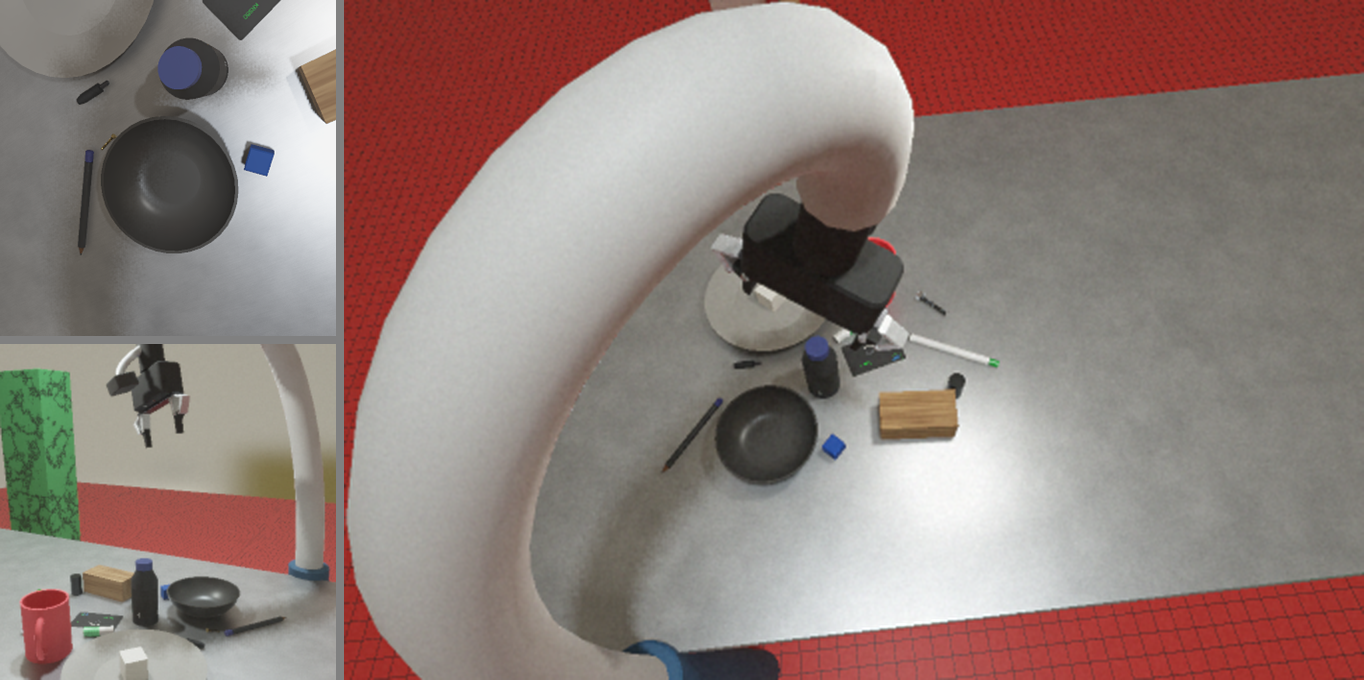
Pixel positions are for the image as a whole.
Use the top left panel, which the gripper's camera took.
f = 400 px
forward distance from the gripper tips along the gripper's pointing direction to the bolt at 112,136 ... 0.335 metres.
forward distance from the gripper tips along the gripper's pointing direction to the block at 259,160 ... 0.275 metres.
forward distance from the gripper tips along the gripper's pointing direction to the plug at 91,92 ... 0.337 metres.
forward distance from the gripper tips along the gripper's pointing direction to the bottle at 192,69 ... 0.204 metres.
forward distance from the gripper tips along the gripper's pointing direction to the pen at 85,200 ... 0.340 metres.
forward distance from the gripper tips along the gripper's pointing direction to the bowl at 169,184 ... 0.318 metres.
